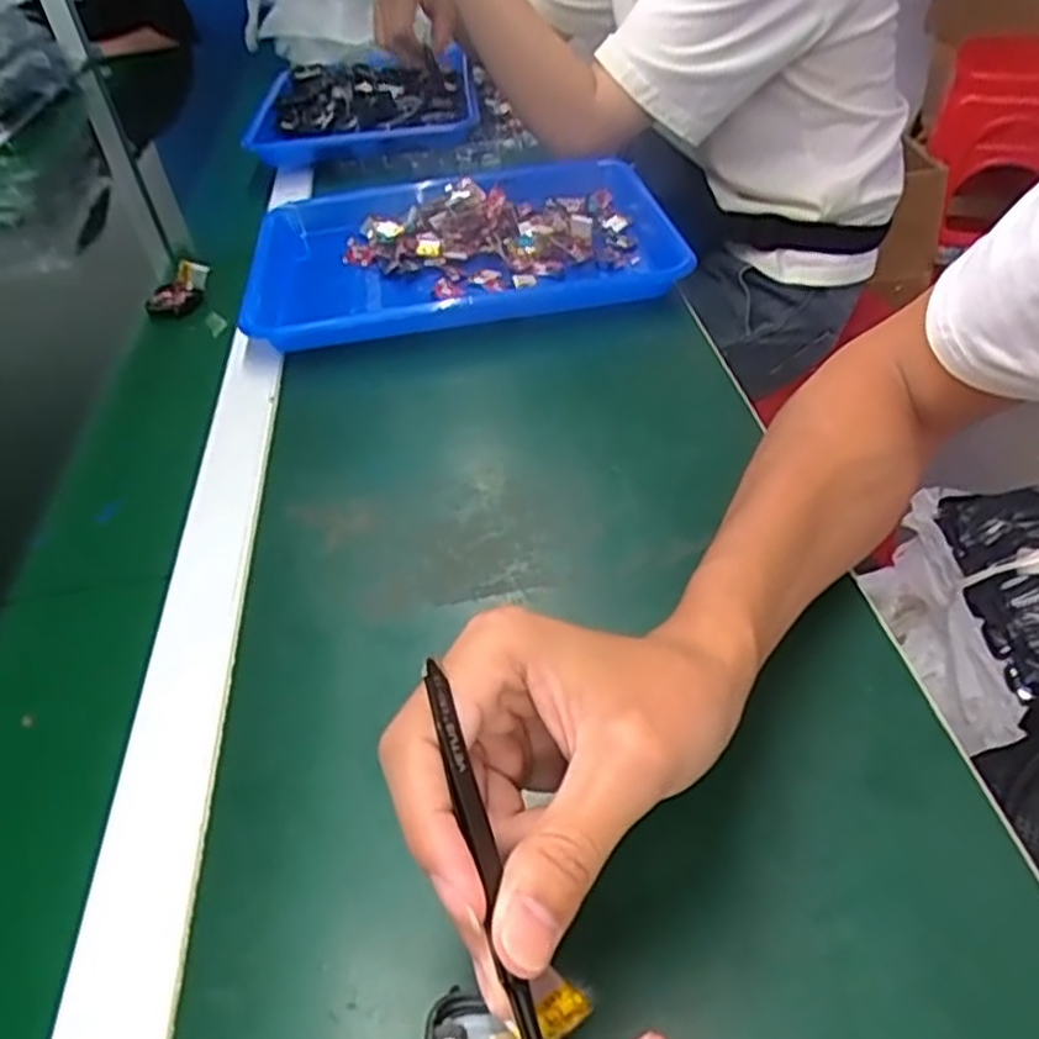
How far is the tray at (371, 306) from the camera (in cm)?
68.9
